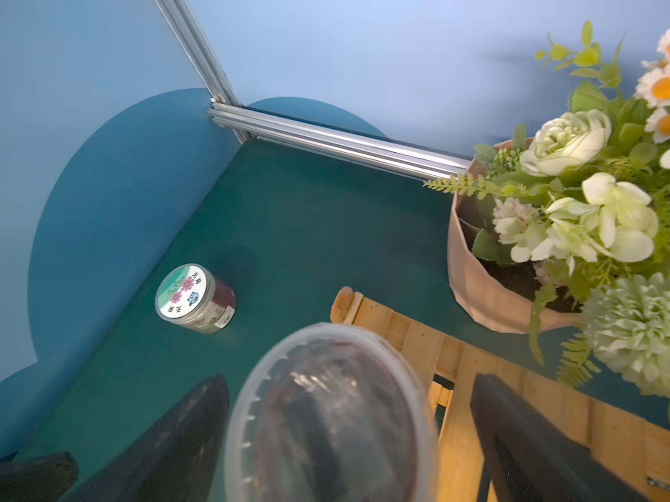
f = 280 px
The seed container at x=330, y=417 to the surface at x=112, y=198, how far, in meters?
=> 0.560
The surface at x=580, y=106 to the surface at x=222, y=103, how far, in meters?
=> 0.603
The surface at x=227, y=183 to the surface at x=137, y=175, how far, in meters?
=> 0.167
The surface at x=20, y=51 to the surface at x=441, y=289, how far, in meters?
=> 0.631
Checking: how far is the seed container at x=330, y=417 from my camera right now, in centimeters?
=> 9.3
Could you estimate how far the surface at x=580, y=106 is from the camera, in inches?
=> 8.2
